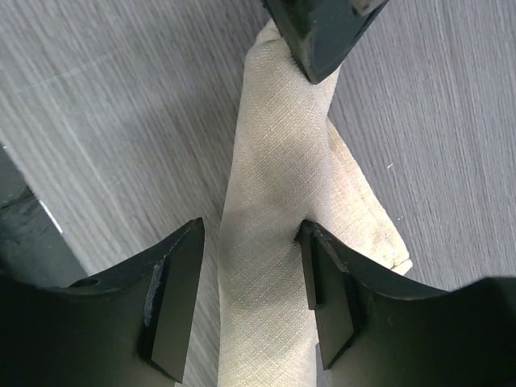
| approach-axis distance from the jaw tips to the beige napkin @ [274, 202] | 7 millimetres |
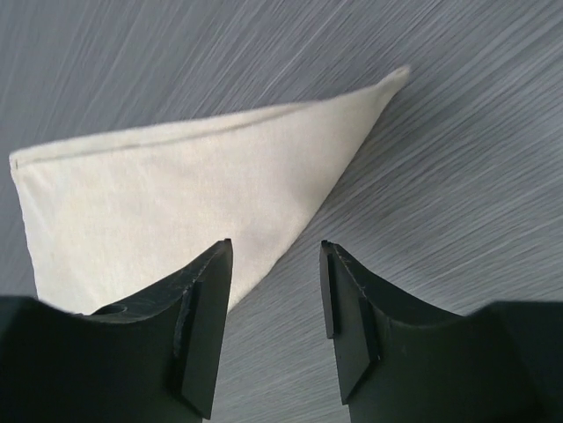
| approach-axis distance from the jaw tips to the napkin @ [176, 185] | 117 millimetres |
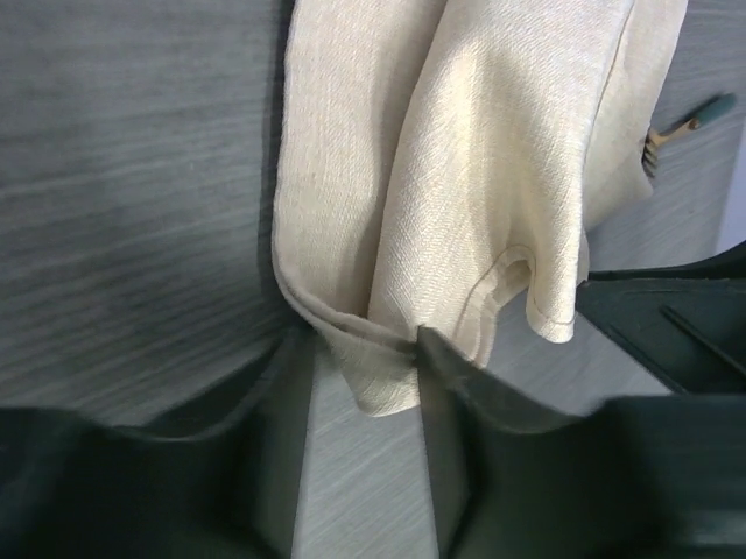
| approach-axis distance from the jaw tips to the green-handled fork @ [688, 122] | 213 millimetres |
